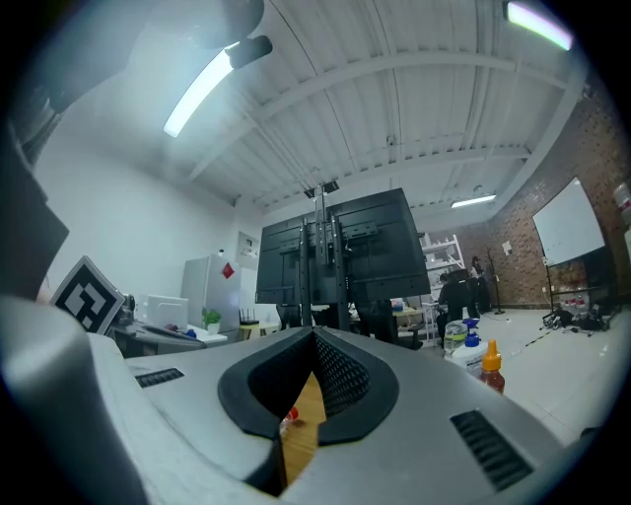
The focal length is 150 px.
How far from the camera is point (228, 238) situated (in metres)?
2.499

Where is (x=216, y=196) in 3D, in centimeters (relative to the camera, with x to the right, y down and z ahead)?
(-182.2, -104.0, 241.1)

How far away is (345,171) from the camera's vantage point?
7.861 ft

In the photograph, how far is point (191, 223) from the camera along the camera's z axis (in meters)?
1.940

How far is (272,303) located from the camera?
1122 millimetres

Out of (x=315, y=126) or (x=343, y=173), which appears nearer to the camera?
(x=315, y=126)

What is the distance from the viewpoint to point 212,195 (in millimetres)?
2341

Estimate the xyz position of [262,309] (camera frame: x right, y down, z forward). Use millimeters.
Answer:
(-972, 1066, 2646)

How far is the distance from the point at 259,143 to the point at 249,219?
1460 mm

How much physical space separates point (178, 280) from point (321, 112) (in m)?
2.884

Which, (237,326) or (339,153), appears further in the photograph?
(339,153)

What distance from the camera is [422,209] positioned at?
3.352m

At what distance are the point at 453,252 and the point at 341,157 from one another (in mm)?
3452

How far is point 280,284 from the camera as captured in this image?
1148 millimetres

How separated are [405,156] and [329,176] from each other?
135.8 centimetres

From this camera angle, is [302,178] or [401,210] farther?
[302,178]

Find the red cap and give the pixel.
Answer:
(293,414)

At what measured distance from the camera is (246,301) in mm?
2393
